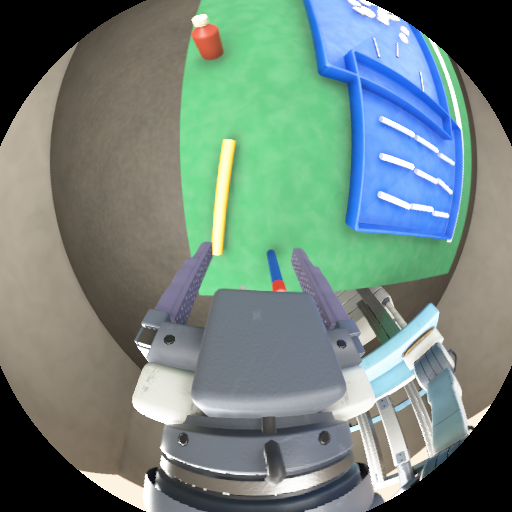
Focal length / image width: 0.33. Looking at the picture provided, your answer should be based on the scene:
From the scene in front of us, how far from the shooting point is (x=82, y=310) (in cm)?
134.1

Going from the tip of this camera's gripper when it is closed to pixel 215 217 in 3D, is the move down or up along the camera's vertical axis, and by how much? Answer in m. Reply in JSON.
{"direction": "up", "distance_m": 0.080}

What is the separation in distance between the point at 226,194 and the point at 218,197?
18 millimetres

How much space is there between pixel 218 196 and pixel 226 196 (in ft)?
0.056

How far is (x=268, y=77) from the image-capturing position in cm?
22.2

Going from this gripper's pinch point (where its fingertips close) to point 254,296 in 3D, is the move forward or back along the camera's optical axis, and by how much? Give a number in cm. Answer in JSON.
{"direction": "back", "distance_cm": 12.1}

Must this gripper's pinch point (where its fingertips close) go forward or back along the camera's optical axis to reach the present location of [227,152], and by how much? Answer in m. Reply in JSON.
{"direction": "forward", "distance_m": 0.119}

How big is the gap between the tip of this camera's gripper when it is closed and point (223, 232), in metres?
0.221

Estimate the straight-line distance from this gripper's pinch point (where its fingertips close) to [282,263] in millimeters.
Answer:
278

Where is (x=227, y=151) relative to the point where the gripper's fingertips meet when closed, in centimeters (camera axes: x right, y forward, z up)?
(-5.3, 11.8, 20.4)

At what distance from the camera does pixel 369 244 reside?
417 mm

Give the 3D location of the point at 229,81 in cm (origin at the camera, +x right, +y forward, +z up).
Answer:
(-5.9, 22.5, 39.0)

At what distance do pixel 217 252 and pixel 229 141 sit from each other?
248 millimetres

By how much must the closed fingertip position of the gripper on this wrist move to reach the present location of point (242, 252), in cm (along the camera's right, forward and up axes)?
(-3.1, 25.0, 0.5)

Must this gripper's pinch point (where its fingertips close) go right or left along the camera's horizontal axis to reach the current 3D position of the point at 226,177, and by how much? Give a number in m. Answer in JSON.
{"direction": "left", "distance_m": 0.057}

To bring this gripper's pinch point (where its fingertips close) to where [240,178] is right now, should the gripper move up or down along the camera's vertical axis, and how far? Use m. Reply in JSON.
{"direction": "up", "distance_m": 0.165}

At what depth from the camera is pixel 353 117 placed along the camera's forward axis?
248 millimetres

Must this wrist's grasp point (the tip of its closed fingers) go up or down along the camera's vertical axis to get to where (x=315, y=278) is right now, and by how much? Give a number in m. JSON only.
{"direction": "down", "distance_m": 0.020}

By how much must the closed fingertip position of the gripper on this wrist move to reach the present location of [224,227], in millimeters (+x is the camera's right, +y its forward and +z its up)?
(-68, 202, 61)

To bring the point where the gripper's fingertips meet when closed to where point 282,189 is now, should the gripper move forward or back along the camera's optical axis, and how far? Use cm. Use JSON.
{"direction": "forward", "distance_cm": 18.2}
